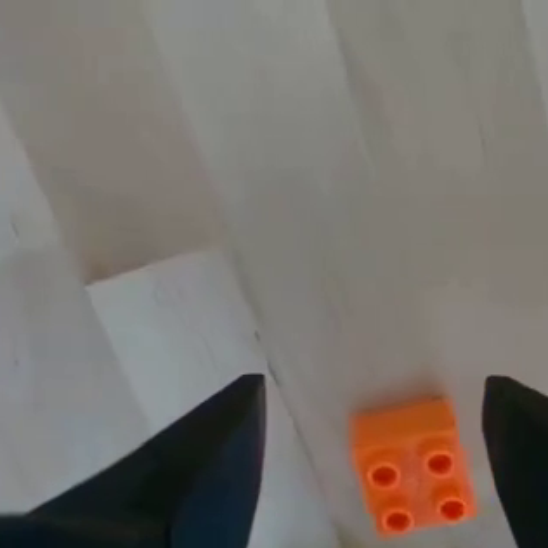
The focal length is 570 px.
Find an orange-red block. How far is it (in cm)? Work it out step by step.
Pixel: (408, 451)
Edges: (398, 408), (424, 525)
Span in the image = √((424 - 398)² + (525 - 408)²) = 120 px
Actual span ≈ 3.6 cm
Distance from the camera = focal length · actual span / span in the image = 570 · 3.6 / 120 = 17.1 cm
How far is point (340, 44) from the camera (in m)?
0.152
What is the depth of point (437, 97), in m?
0.155
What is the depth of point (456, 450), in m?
0.172
